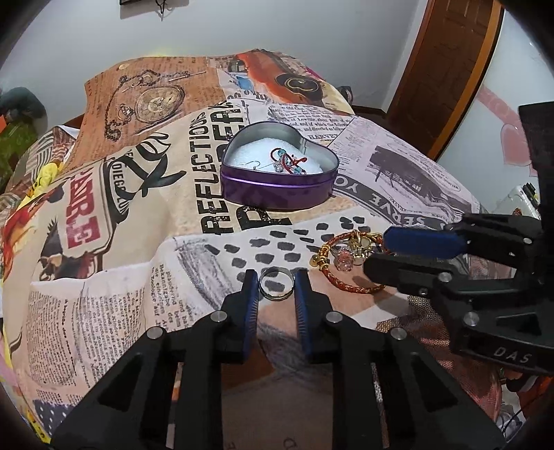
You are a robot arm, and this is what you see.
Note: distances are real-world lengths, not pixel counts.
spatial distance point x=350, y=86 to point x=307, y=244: 191.0 centimetres
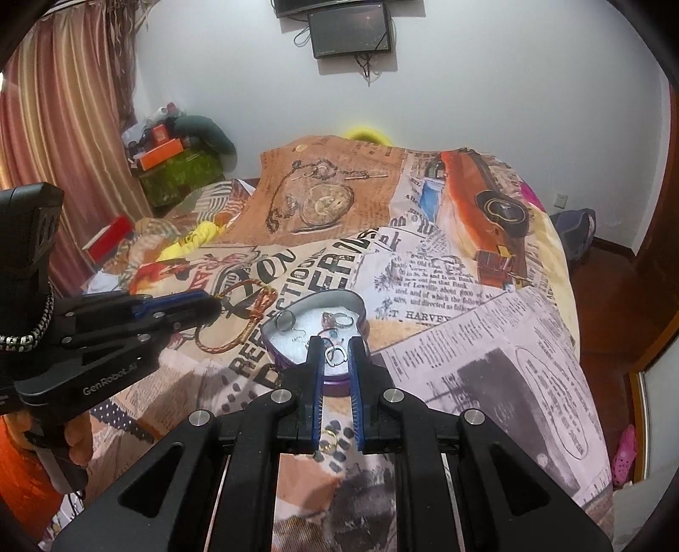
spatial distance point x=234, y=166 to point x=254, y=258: 145.9 centimetres
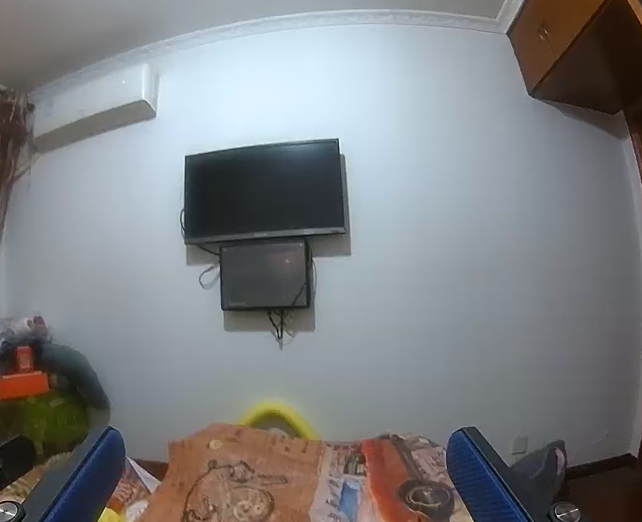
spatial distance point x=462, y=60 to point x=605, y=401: 190.7 centimetres
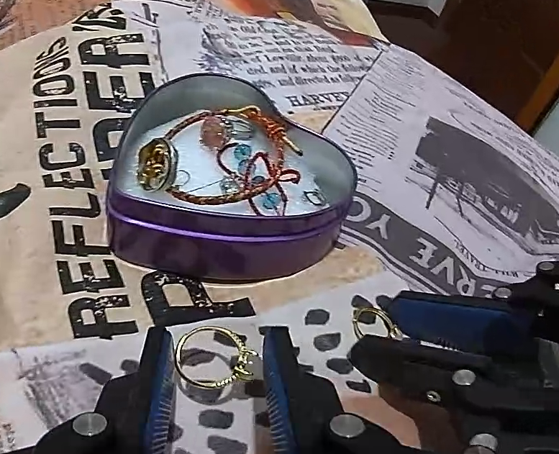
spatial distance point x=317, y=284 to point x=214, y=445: 7.9 centimetres
